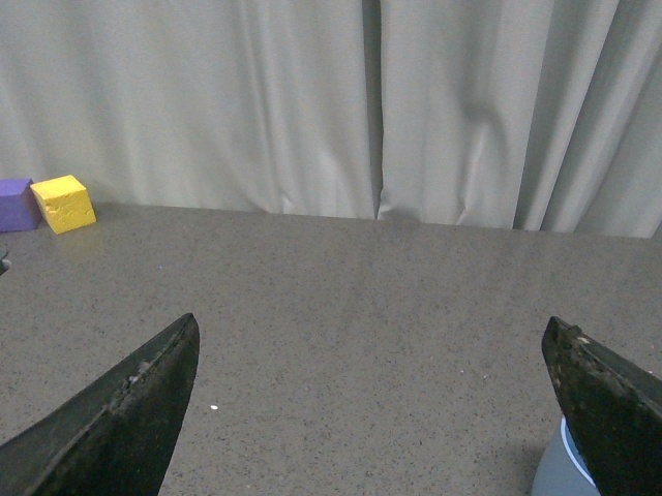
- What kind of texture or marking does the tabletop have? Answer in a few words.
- Fine grey speckles
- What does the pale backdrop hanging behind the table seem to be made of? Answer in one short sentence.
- It seems to be made of fabric.
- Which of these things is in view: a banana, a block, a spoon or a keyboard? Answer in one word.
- Block
- What is the depth value of the yellow block seen at <65, 203>? Give it in centimeters.
- 59cm
